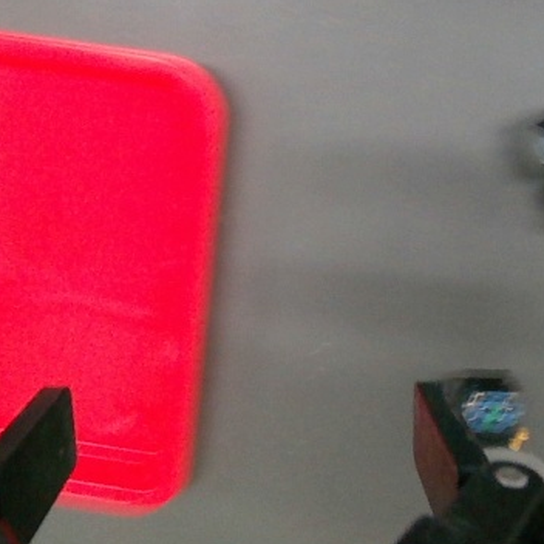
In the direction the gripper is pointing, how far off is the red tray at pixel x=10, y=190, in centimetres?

24.7 cm.

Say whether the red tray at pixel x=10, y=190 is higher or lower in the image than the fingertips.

Higher.

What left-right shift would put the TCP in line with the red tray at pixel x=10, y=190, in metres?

Left by 0.177 m.

